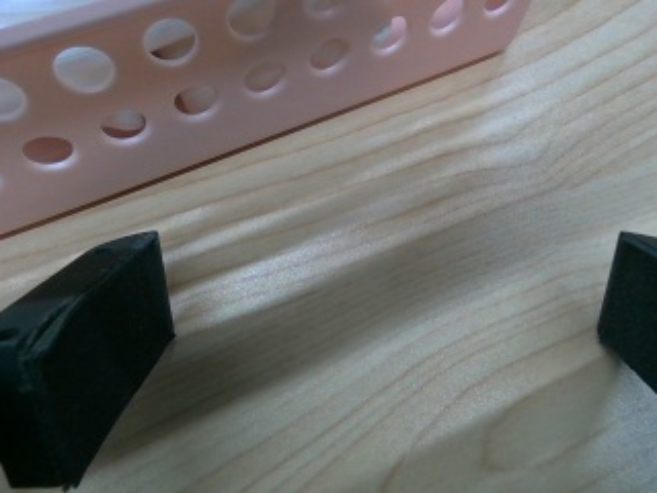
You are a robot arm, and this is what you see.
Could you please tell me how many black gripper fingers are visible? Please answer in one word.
Two
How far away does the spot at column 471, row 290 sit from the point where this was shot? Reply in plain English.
Looks like 98mm.
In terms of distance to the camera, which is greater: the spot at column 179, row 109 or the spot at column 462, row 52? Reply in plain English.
The spot at column 462, row 52 is further away.
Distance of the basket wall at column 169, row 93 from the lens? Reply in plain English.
87mm from the camera.
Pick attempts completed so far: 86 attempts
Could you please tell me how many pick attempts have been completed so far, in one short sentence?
So far, 86 pick attempts have been completed.
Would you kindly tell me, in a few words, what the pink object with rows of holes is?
A plastic basket
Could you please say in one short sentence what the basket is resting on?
The basket is on a surface with a wood-grain pattern.
